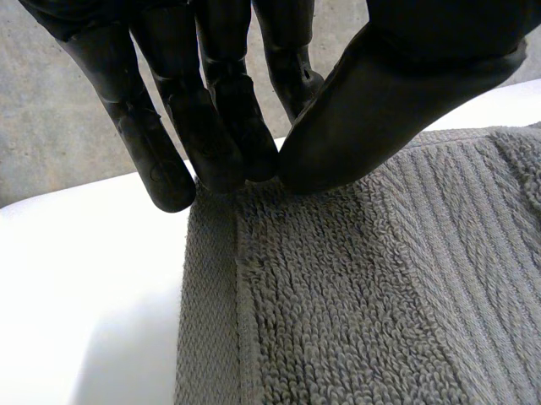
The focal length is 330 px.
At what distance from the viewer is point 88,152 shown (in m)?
0.540

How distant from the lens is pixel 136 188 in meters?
0.505

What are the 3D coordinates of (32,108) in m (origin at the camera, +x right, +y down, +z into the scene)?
(-0.360, -0.146, 0.495)

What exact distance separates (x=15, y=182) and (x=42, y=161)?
5.3 centimetres

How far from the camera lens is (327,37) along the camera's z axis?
2.014 ft

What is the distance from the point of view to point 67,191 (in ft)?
1.707

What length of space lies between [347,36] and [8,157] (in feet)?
2.009

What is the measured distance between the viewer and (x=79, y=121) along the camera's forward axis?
20.54 inches

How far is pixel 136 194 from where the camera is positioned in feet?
1.595

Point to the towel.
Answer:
[354,294]

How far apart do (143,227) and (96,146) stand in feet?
0.757

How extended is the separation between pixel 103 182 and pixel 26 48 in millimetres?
214

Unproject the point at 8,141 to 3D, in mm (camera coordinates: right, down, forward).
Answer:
(-398, -97, 497)

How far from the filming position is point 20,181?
1.705 feet

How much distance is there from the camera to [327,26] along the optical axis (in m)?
0.607
